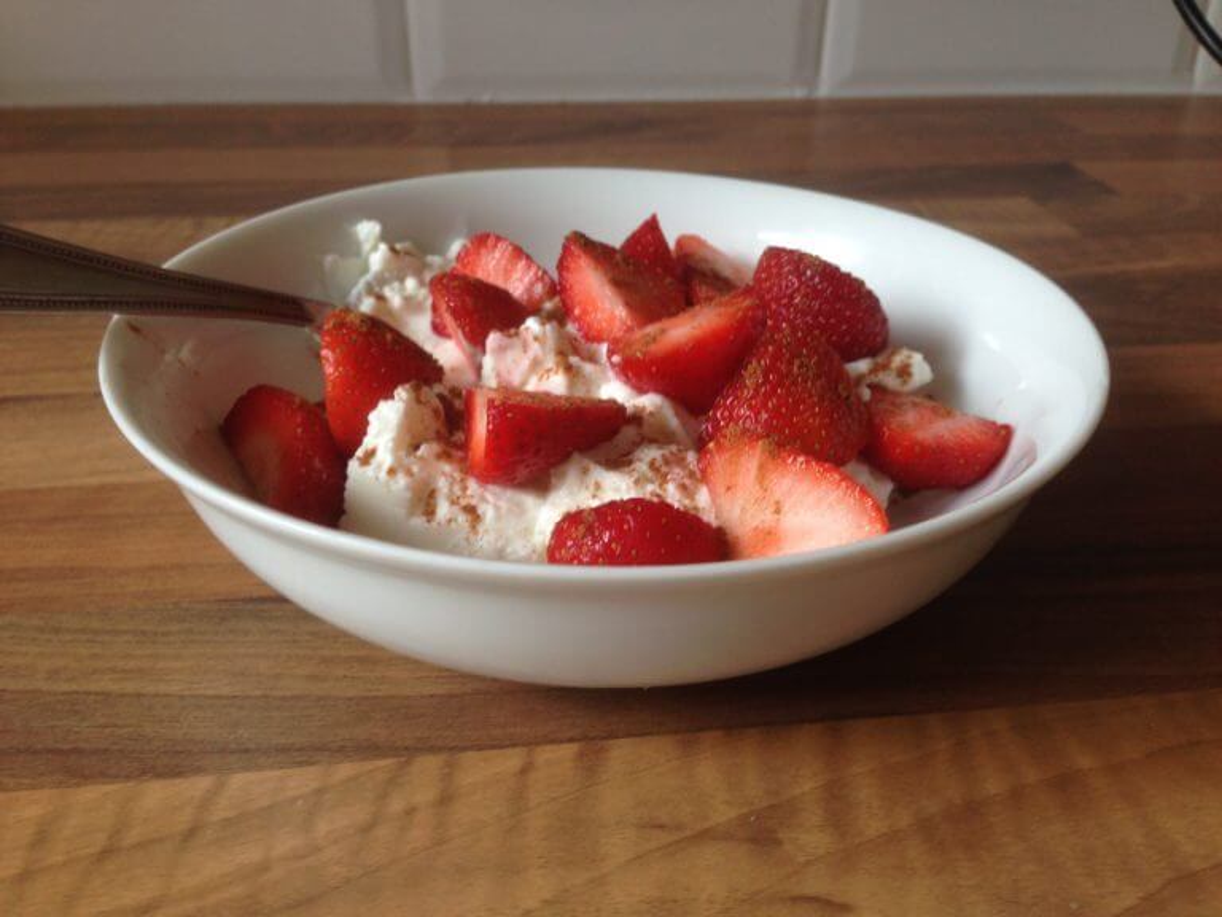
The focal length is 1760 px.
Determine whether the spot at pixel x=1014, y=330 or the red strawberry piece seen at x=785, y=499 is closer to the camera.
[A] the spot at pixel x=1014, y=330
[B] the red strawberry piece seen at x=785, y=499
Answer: B
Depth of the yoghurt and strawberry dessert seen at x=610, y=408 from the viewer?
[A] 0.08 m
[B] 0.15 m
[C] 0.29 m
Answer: C
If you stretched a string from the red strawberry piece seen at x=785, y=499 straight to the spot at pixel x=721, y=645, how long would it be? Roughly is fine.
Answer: 0.03 m
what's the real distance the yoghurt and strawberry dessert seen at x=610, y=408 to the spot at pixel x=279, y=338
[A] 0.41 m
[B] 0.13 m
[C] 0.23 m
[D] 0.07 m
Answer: D
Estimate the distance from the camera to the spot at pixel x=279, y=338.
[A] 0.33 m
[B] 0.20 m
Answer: A
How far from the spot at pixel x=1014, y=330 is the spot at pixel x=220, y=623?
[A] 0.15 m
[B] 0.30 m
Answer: A
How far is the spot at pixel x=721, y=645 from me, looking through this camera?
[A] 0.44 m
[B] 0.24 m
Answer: B
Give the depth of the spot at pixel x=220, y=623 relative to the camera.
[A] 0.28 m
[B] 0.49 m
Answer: A
